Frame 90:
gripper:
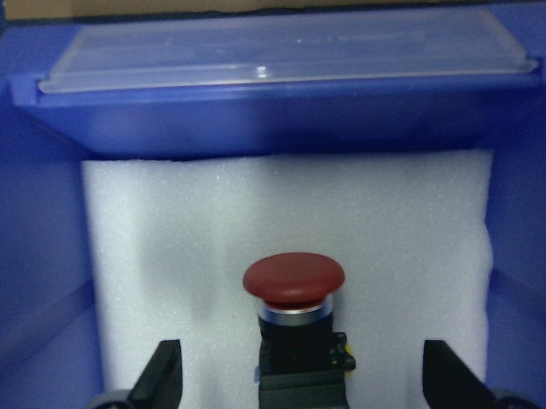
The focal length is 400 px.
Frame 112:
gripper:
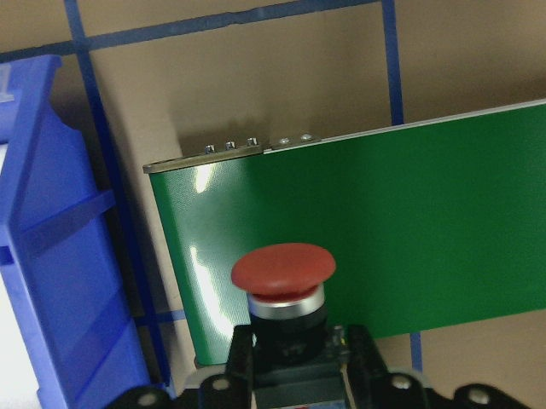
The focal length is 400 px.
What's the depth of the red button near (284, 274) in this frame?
About 14.7 cm.

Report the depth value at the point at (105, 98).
The point at (105, 98) sits about 31.6 cm away.

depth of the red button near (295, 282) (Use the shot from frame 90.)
About 14.0 cm.

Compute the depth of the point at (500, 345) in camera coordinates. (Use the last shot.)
Depth: 38.1 cm.

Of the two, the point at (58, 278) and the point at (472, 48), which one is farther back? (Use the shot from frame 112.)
The point at (472, 48).

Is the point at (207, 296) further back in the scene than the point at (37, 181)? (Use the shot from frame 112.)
Yes

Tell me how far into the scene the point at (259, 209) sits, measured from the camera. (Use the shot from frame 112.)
Its depth is about 27.0 cm.

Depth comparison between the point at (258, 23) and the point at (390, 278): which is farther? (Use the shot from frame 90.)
The point at (390, 278).

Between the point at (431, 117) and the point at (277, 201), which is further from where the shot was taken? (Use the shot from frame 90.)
The point at (277, 201) sits farther back.

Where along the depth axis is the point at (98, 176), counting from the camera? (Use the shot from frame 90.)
Roughly 16.5 cm.

